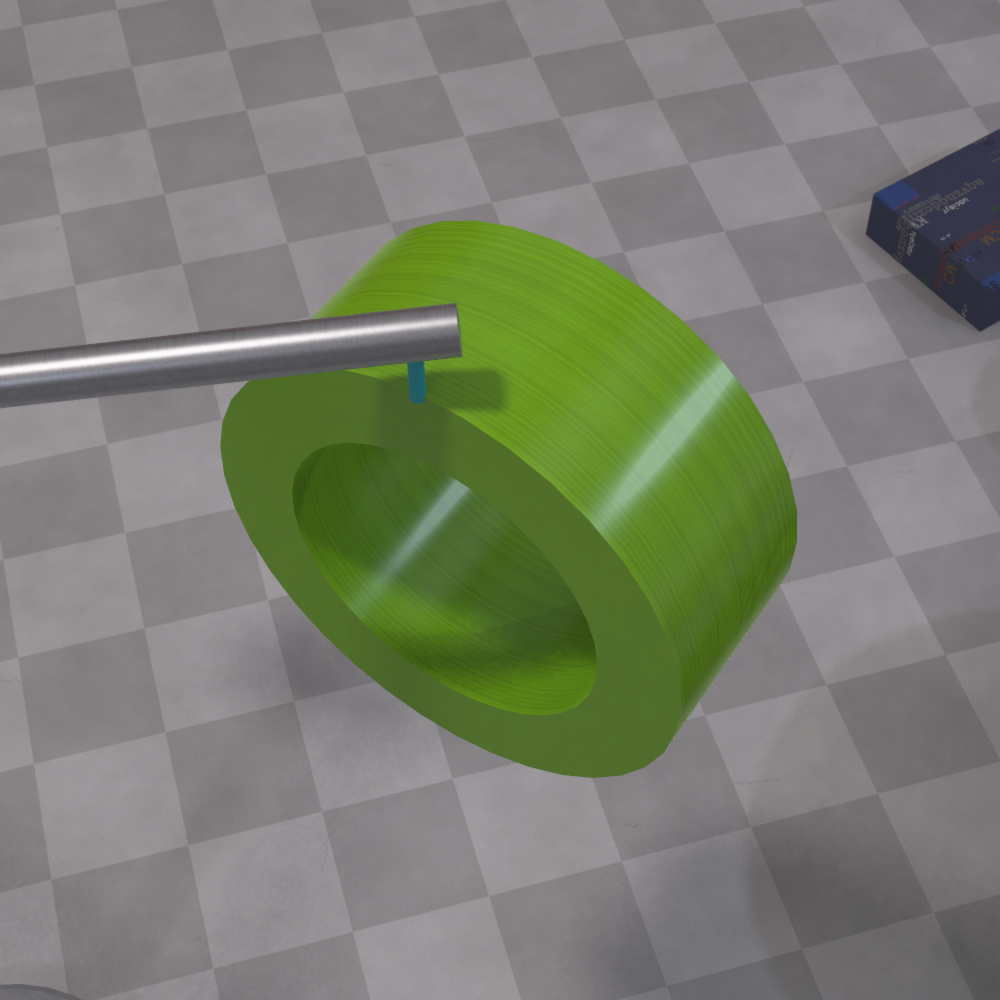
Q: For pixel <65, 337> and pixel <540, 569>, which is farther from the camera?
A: pixel <65, 337>
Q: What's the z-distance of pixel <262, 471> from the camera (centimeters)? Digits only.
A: 40
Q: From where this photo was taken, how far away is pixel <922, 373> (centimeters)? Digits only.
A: 85
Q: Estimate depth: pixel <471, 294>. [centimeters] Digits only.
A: 36
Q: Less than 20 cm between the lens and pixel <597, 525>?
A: No.
